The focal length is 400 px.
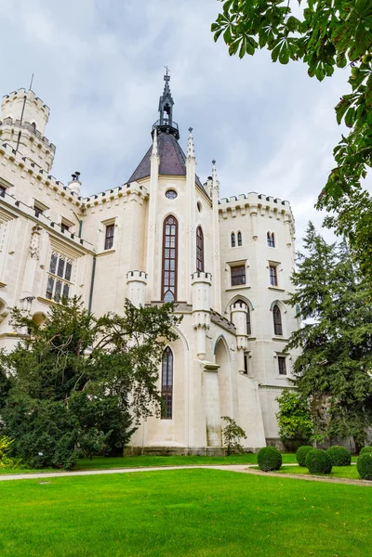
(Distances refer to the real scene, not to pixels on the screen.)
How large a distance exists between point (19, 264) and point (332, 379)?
69.0ft

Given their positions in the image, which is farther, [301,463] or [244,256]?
[244,256]

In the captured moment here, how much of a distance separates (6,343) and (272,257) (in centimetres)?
2340

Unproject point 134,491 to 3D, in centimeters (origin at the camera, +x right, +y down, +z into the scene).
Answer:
(-116, 478, 895)

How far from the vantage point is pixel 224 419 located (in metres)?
25.2

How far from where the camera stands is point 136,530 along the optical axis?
18.2ft

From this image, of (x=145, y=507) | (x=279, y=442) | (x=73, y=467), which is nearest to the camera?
(x=145, y=507)

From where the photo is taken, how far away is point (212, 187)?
35125 millimetres

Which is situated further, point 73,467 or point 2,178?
point 2,178

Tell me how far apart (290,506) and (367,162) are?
6610 mm

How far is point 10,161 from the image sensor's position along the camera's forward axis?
28594mm

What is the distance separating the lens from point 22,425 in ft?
49.8

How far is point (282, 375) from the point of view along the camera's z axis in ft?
107

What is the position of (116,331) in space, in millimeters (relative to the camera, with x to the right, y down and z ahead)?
(-3207, 2476, 18500)

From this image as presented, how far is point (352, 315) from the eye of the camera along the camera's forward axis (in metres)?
26.2

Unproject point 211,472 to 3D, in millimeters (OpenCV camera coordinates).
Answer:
(893, 6770, 13953)

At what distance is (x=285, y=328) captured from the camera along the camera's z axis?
3444 cm

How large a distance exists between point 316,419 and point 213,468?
13717 mm

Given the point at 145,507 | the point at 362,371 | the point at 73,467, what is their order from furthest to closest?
the point at 362,371 > the point at 73,467 > the point at 145,507

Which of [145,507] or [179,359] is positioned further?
[179,359]

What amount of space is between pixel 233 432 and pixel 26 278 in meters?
16.0

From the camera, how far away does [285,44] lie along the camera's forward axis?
157 inches

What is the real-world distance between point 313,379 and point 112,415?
1500 cm
